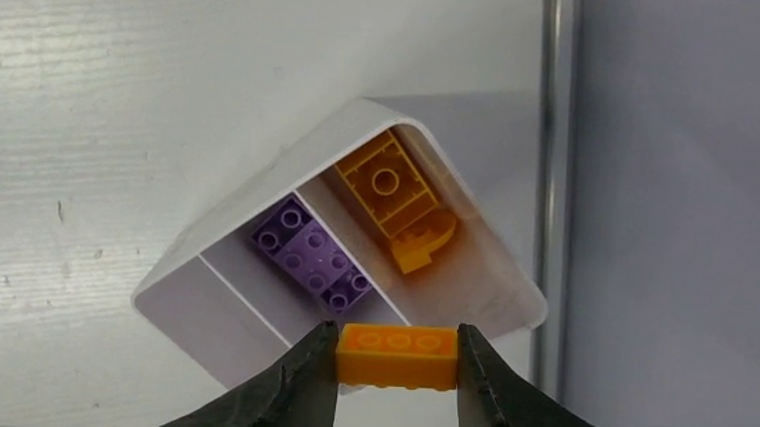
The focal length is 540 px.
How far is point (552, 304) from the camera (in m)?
0.376
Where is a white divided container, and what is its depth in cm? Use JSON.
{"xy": [213, 295], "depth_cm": 30.8}
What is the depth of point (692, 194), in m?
0.247
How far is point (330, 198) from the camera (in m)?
0.249
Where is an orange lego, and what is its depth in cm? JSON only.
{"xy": [412, 357], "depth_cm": 13.8}
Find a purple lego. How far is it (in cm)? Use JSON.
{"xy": [289, 236], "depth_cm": 26.6}
